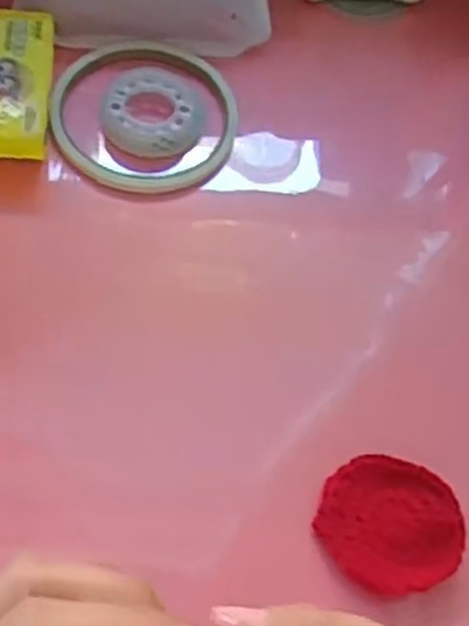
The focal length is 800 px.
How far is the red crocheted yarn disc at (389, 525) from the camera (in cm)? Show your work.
Edges: (312, 525), (465, 525)
Real span ≈ 5.6 cm
Span in pixels = 465 − 312 = 153 px
Distance = focal length × real span / span in pixels = 800 × 5.6 / 153 = 29.3 cm
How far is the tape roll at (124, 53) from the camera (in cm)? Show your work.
Edges: (48, 117), (239, 117)
Real span ≈ 9.2 cm
Span in pixels = 239 − 48 = 191 px
Distance = focal length × real span / span in pixels = 800 × 9.2 / 191 = 38.5 cm
